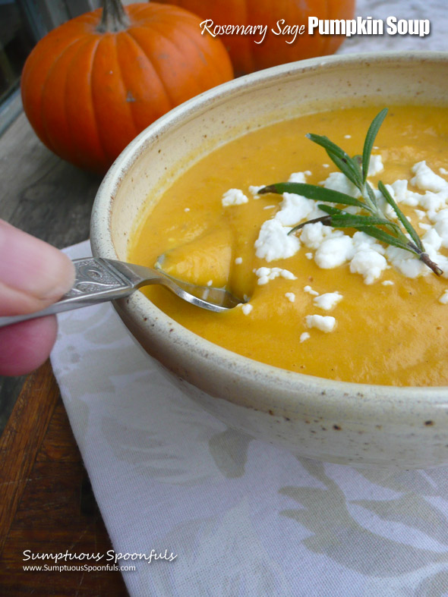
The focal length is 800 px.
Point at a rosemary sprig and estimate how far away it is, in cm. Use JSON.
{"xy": [364, 203], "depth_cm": 25.9}
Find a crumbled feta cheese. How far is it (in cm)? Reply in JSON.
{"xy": [276, 242], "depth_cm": 25.6}
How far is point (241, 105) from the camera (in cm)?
31.3
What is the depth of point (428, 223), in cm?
25.7
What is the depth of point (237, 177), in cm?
30.0
